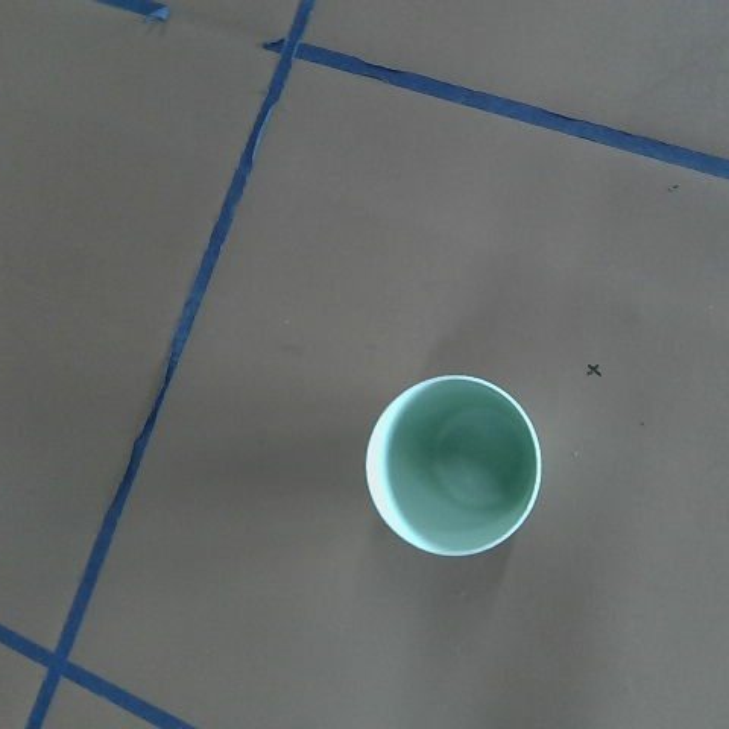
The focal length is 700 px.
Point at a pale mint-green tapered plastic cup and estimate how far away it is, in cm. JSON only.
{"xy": [453, 448], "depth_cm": 38.3}
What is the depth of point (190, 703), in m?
0.401
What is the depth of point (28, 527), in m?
0.430
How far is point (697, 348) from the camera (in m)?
0.367
